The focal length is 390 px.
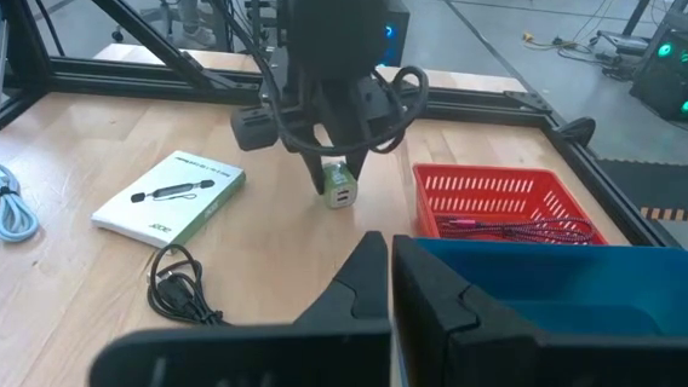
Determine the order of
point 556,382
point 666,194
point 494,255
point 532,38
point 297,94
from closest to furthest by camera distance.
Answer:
point 556,382 < point 494,255 < point 297,94 < point 666,194 < point 532,38

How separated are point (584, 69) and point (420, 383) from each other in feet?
13.790

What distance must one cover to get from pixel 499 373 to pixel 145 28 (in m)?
0.577

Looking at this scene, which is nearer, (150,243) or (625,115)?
(150,243)

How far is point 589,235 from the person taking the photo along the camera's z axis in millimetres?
331

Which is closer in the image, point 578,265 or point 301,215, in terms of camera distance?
point 578,265

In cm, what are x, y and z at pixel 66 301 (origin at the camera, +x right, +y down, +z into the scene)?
(-21.1, 8.2, 30.4)

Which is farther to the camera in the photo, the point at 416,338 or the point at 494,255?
the point at 494,255

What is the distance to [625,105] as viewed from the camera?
9.679 feet

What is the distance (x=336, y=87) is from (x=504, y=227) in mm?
207

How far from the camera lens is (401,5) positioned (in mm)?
2720

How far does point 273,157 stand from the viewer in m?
0.475

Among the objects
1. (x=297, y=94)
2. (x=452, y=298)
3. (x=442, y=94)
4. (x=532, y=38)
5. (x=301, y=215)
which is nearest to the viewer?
(x=452, y=298)

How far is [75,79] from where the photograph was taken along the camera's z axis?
21.58 inches

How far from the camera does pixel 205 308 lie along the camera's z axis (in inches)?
11.74

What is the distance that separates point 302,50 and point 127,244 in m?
0.238

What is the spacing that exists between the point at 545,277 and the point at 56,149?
0.525 metres

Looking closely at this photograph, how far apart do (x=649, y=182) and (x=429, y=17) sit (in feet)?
8.878

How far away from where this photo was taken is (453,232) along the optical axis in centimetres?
37.7

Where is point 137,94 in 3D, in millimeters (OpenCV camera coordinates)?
(-287, -137, 556)

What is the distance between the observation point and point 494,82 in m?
0.714

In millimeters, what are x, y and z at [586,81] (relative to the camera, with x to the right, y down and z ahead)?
(2092, -964, 3282)

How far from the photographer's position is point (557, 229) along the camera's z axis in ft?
1.190
